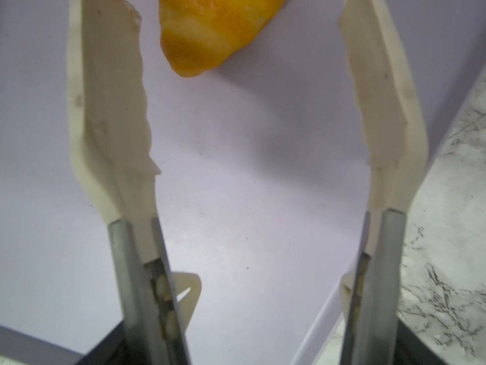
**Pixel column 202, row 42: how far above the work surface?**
3.0 centimeters

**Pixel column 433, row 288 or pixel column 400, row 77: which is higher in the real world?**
pixel column 400, row 77

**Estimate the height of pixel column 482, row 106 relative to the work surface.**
0.0 centimeters

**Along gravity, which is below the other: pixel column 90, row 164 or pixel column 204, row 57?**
pixel column 204, row 57

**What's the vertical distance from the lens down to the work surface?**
14.7 centimeters

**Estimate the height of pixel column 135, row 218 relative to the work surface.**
8.2 centimeters

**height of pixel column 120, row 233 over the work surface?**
8.6 centimeters

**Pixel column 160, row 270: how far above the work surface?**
8.4 centimeters

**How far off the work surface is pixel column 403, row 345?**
9.6 centimeters

